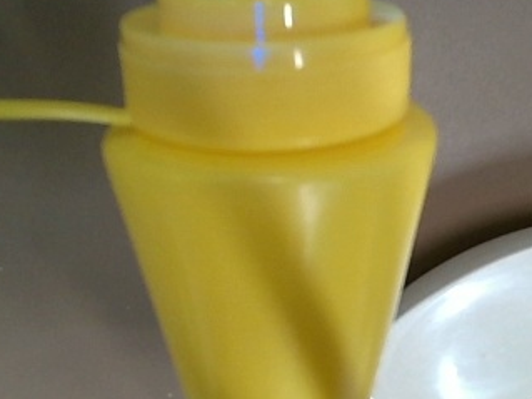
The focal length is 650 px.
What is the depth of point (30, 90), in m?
0.173
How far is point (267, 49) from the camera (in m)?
0.077
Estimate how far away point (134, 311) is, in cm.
24.2
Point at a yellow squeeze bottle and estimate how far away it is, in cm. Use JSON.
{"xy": [269, 167], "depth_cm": 8.0}
